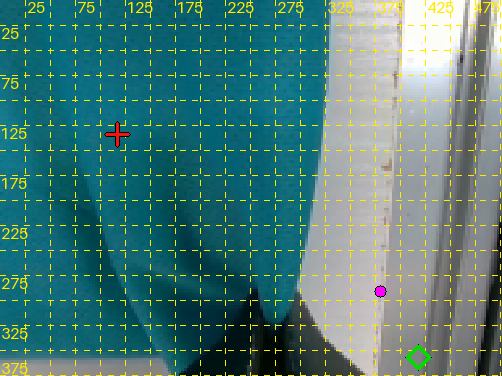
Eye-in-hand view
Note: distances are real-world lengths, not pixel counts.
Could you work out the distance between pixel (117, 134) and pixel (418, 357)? 4.6 inches
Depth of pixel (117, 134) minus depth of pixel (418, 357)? -1.6 inches
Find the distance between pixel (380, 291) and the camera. 6.5 inches
